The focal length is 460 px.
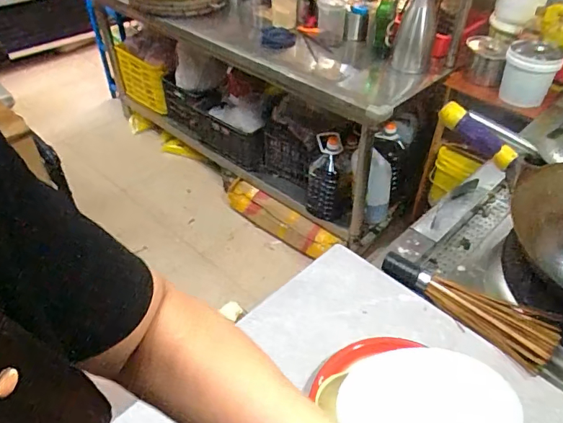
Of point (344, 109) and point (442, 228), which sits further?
point (344, 109)

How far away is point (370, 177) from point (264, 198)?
512 mm

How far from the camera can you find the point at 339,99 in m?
1.308

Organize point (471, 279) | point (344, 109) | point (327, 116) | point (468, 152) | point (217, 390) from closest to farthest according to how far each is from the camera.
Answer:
point (217, 390), point (471, 279), point (344, 109), point (468, 152), point (327, 116)

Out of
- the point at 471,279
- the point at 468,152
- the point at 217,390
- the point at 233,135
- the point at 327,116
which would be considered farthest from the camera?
the point at 233,135

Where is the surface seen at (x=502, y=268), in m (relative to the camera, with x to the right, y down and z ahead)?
(0.439, 0.113, 0.882)

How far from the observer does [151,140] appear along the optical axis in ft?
8.063

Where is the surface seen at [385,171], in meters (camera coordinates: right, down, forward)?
(0.366, -0.139, 1.590)

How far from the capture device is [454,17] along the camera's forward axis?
1.509 meters

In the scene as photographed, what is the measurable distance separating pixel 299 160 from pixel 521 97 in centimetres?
83.2

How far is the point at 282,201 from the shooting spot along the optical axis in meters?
1.925

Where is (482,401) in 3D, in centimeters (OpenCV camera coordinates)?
(25.3, 23.9, 55.4)

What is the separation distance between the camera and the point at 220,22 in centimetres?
176.8

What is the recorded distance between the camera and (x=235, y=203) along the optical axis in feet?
6.675

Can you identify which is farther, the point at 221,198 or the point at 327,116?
the point at 221,198

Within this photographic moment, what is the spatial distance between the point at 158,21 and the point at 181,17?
8.3 cm

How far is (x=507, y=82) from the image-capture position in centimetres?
127.5

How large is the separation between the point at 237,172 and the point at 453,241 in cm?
125.2

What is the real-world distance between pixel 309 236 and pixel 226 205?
1.424ft

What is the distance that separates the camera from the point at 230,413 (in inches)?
12.19

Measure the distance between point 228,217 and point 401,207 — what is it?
74.8cm

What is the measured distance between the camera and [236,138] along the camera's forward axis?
2.009 metres

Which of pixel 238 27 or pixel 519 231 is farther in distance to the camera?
pixel 238 27
